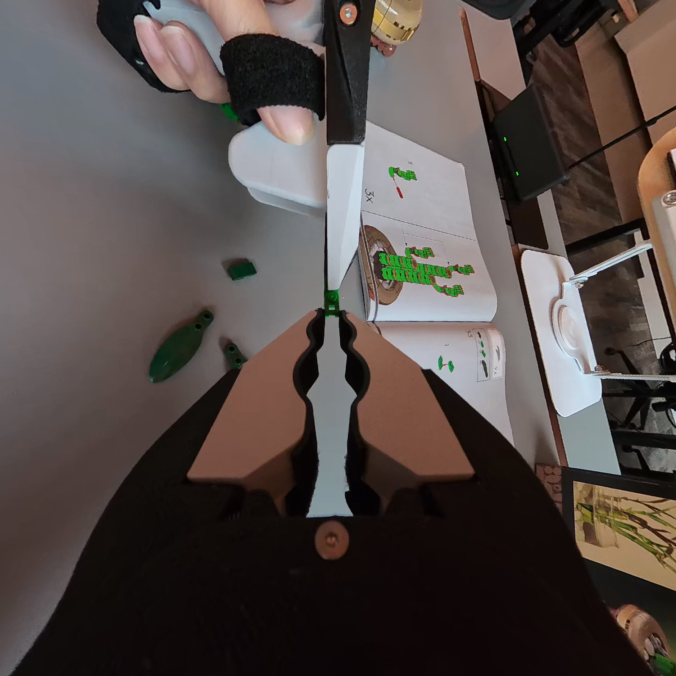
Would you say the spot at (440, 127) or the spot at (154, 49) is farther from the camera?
spot at (440, 127)
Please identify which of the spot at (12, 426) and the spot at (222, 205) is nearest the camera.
spot at (12, 426)
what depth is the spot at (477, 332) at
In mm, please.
298
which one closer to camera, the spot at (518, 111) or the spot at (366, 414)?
spot at (366, 414)
